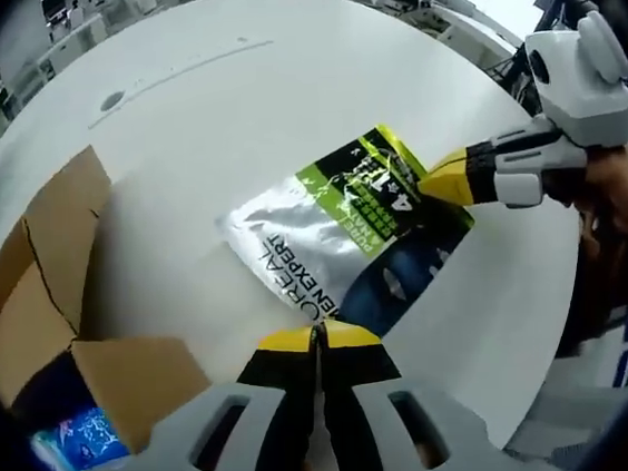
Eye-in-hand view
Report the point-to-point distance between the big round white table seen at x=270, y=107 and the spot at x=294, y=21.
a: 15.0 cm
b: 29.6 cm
b

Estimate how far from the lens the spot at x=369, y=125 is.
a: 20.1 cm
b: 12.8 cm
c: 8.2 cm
a

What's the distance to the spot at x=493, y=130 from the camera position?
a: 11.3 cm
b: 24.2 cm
b

